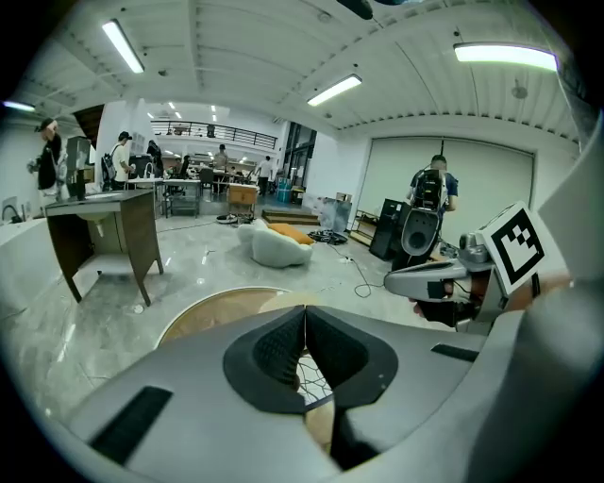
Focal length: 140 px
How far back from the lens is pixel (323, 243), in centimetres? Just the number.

265.5

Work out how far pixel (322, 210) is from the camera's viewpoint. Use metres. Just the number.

3.864

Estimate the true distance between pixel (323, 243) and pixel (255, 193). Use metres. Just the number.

1.882

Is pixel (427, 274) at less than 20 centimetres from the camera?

yes

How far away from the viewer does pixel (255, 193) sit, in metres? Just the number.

3.066

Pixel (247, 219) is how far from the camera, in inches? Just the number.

114.8

